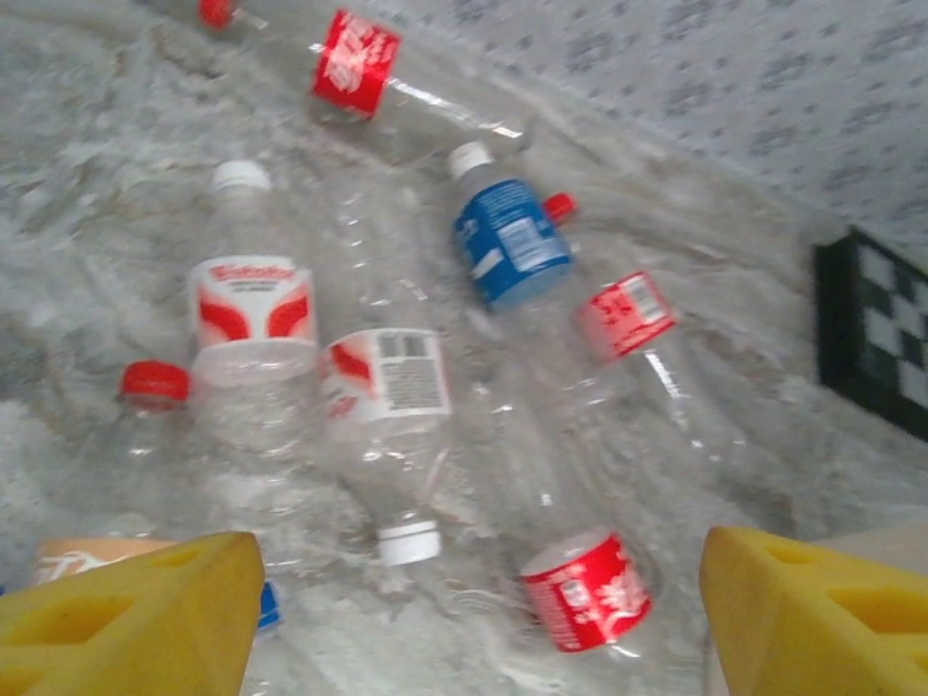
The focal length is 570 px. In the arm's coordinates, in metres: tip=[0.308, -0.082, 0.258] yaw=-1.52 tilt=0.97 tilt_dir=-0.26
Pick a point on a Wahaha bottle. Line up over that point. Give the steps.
Wahaha bottle: at (250, 286)
Going straight down, the gripper lands at: (287, 603)
Error right in the picture ≈ -0.047 m
Error up in the picture ≈ 0.143 m
Picture right, in the arm's axes = (cos(yaw), sin(yaw)) = (cos(-1.52), sin(-1.52)) = (0.051, -0.999)
Picture up, in the arm's axes = (-sin(yaw), cos(yaw)) = (0.999, 0.051)
Move = error right × picture right + error up × picture up = -0.047 × (0.051, -0.999) + 0.143 × (0.999, 0.051) = (0.140, 0.054) m
New position = tip + move = (0.308, -0.082) + (0.140, 0.054) = (0.448, -0.028) m
Length of the move = √(0.140² + 0.054²) = 0.150 m
Lined up before moving (within 0.02 m)? 0.150 ≥ 0.02, so no
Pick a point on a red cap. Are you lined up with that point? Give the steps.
Red cap: at (152, 377)
Going straight down, the gripper lands at: (287, 603)
Error right in the picture ≈ -0.081 m
Error up in the picture ≈ 0.095 m
Picture right, in the arm's axes = (cos(yaw), sin(yaw)) = (cos(-1.52), sin(-1.52)) = (0.051, -0.999)
Picture up, in the arm's axes = (-sin(yaw), cos(yaw)) = (0.999, 0.051)
Move = error right × picture right + error up × picture up = -0.081 × (0.051, -0.999) + 0.095 × (0.999, 0.051) = (0.091, 0.086) m
New position = tip + move = (0.308, -0.082) + (0.091, 0.086) = (0.399, 0.004) m
Length of the move = √(0.091² + 0.086²) = 0.125 m
Lined up (within 0.02 m)? 0.125 ≥ 0.02, so no
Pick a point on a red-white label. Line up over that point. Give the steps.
Red-white label: at (358, 54)
Going straight down, the gripper lands at: (287, 603)
Error right in the picture ≈ -0.010 m (measured in the arm's xy plane; from this camera angle, the point appears right of the landing spot)
Error up in the picture ≈ 0.337 m
Picture right, in the arm's axes = (cos(yaw), sin(yaw)) = (cos(-1.52), sin(-1.52)) = (0.051, -0.999)
Picture up, in the arm's axes = (-sin(yaw), cos(yaw)) = (0.999, 0.051)
Move = error right × picture right + error up × picture up = -0.010 × (0.051, -0.999) + 0.337 × (0.999, 0.051) = (0.336, 0.027) m
New position = tip + move = (0.308, -0.082) + (0.336, 0.027) = (0.644, -0.055) m
Length of the move = √(0.336² + 0.027²) = 0.337 m
Lined up before moving (within 0.02 m)? 0.337 ≥ 0.02, so no
